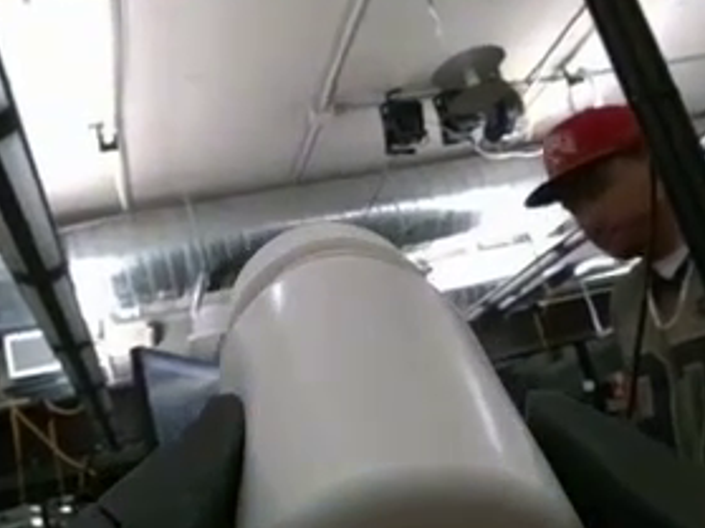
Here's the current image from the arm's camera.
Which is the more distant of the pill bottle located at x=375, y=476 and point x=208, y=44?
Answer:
Depth comparison of the pill bottle located at x=375, y=476 and point x=208, y=44: the farther is point x=208, y=44.
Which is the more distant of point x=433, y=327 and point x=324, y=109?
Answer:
Depth comparison of point x=433, y=327 and point x=324, y=109: the farther is point x=324, y=109.
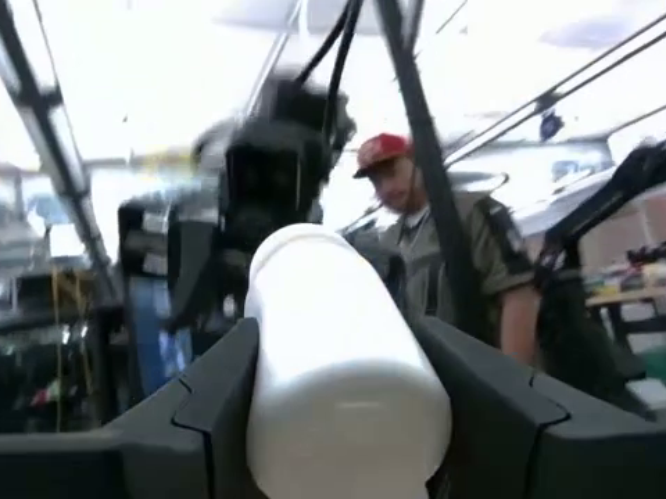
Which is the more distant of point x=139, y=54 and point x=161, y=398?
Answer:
Depth comparison of point x=139, y=54 and point x=161, y=398: the farther is point x=139, y=54.
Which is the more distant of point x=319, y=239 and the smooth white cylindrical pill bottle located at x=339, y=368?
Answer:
Depth comparison of point x=319, y=239 and the smooth white cylindrical pill bottle located at x=339, y=368: the farther is point x=319, y=239.
